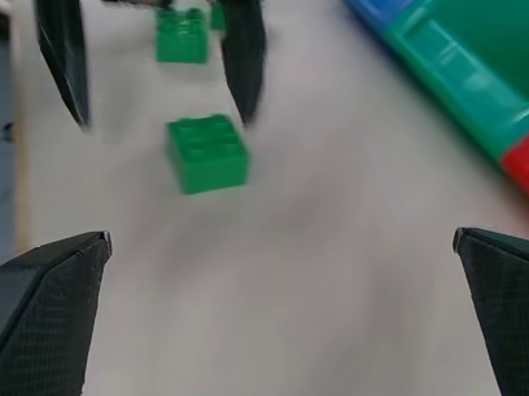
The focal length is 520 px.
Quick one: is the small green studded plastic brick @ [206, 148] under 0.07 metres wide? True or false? true
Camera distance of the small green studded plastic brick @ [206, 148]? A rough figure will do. I'd say 23 centimetres.
